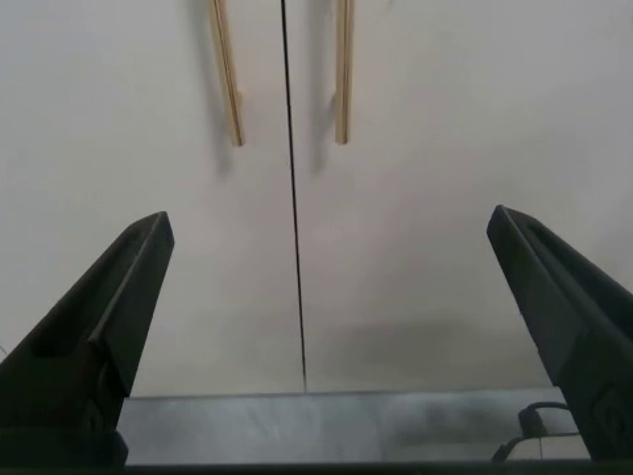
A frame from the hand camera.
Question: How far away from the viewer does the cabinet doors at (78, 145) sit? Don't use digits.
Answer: thirty-three centimetres

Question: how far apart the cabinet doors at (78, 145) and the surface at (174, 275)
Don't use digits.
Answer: seventeen centimetres

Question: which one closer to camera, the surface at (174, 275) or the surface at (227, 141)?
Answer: the surface at (227, 141)

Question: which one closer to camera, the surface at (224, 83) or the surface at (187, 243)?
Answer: the surface at (224, 83)

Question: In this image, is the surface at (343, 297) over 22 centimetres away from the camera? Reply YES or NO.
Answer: YES

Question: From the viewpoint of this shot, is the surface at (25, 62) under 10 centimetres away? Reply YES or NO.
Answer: NO

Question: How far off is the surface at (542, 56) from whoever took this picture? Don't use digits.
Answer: thirty centimetres

